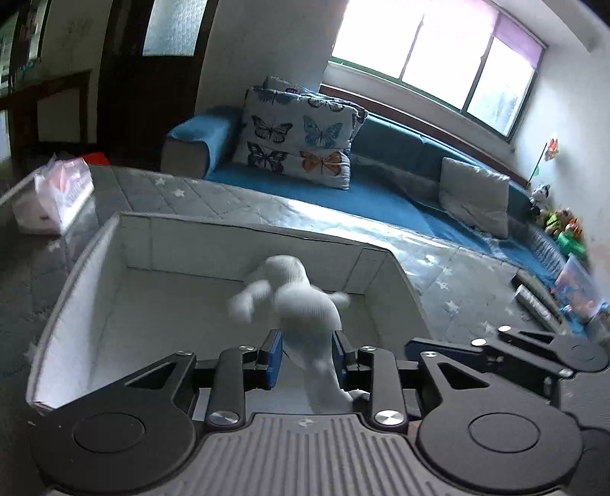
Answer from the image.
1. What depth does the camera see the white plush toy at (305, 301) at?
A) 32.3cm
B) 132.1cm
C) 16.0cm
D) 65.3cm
C)
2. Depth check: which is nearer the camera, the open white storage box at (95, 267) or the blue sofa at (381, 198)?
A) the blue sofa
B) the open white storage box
B)
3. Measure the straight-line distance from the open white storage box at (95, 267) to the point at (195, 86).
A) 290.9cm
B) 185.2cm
B)
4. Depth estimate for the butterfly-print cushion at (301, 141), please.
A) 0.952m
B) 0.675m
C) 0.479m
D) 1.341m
D)
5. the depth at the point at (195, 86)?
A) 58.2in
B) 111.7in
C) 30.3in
A)
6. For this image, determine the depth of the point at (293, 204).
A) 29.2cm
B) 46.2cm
B)
